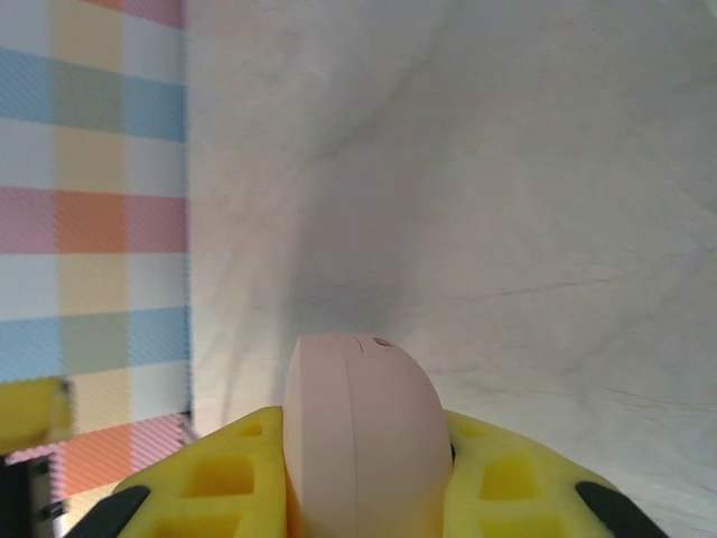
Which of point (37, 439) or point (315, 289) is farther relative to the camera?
point (315, 289)

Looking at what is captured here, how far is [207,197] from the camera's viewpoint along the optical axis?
1.896 ft

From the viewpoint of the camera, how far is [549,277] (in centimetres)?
21.2

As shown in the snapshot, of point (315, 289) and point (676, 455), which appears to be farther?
point (315, 289)

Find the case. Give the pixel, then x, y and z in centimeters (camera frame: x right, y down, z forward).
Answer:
(364, 432), at (0.2, 2.4, 6.6)

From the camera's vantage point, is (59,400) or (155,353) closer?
(59,400)

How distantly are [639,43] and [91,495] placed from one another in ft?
2.641

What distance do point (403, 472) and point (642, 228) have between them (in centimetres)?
16.6

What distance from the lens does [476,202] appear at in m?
0.244

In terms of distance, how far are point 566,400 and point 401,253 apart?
0.132 m

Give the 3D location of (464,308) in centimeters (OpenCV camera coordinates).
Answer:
(6.4, 2.2, 25.4)

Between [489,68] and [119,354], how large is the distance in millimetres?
640

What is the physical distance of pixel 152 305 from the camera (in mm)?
679

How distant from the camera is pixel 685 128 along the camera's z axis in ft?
0.548

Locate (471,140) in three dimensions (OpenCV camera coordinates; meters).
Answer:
(0.066, -0.072, 0.245)

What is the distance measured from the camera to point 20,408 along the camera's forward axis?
0.478ft

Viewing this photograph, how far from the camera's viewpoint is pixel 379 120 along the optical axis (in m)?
0.306

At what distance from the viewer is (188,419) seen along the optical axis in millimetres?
695
